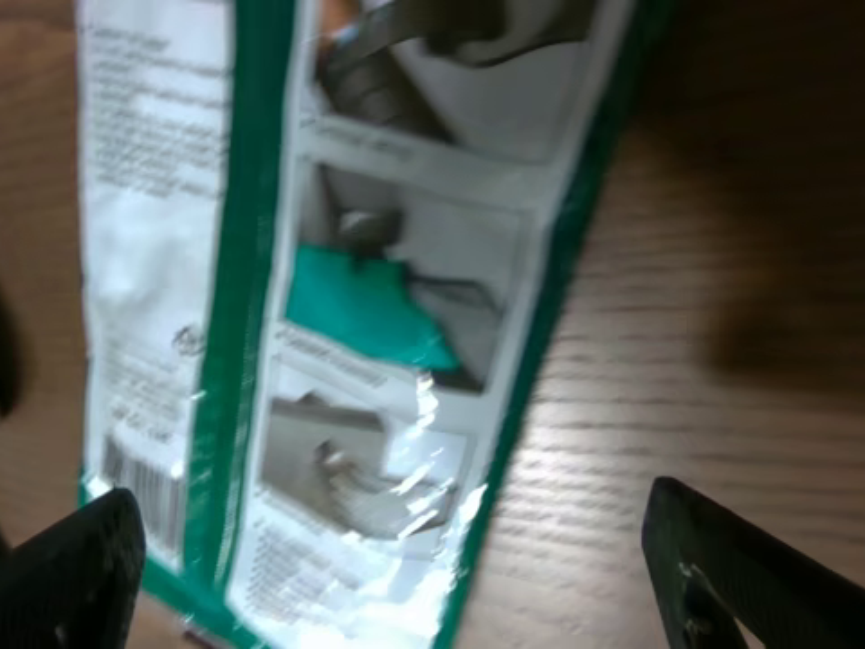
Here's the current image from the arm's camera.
Prompt: Suppose the robot spins its wrist half a turn around the camera's viewing axis. Would the packet near (345, 152) then appear left or right of the barcode near (157, 489)?
Response: Left.

Prompt: In a Ken Burns effect going from the packet near (345, 152) to the barcode near (157, 489), does the view drift left or right?
Response: Left.

Prompt: A curtain is raised over the photo from its bottom edge. Which of the packet near (345, 152) or the barcode near (157, 489) gets covered first?
Response: The barcode.

